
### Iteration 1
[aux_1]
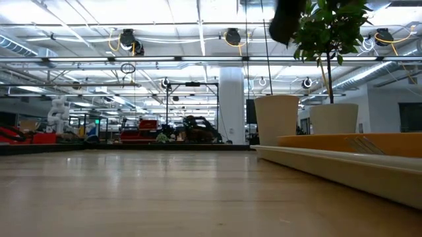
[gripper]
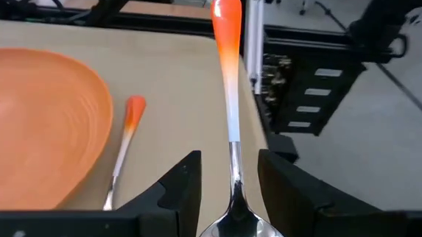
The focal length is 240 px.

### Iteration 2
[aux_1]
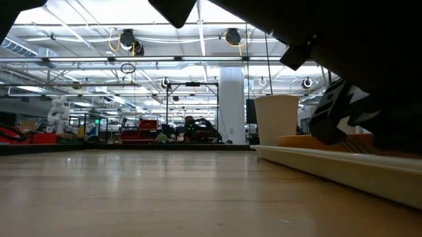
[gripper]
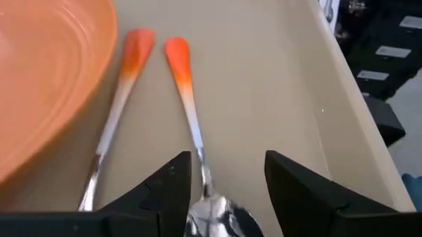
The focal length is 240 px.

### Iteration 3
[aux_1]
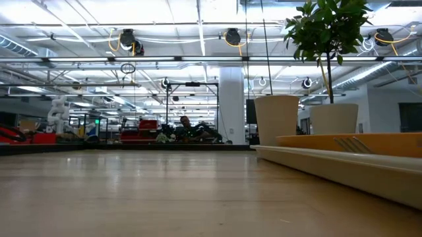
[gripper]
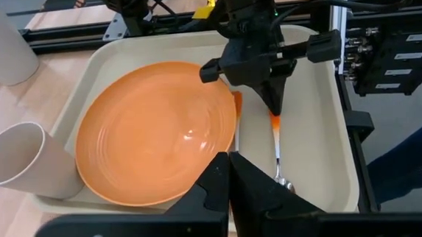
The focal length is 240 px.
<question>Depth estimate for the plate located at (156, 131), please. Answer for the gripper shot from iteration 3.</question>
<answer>14.8 inches</answer>
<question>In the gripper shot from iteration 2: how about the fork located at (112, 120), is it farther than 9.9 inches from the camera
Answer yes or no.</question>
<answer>No</answer>
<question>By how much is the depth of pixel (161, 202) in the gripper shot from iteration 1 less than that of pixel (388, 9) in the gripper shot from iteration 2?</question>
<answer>9.5 inches</answer>
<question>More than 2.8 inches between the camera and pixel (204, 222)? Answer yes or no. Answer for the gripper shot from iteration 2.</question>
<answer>Yes</answer>
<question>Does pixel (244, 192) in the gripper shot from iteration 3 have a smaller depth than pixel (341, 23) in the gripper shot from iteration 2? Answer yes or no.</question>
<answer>Yes</answer>
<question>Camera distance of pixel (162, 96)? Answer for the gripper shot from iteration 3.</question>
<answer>15.8 inches</answer>
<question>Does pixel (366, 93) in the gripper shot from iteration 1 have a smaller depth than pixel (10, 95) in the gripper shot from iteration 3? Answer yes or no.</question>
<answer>No</answer>
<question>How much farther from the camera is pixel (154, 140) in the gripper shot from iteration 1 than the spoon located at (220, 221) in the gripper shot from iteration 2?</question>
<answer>5.3 inches</answer>
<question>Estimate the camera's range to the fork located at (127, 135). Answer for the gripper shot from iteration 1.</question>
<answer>9.3 inches</answer>
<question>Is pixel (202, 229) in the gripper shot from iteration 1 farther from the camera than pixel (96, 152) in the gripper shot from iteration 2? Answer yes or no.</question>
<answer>Yes</answer>
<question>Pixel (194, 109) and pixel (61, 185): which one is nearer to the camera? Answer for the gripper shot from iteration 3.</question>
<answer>Pixel (61, 185)</answer>
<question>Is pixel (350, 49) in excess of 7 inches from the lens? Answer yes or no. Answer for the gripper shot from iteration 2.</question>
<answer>Yes</answer>
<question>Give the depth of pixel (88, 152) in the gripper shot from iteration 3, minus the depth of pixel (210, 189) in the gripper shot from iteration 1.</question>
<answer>5.7 inches</answer>
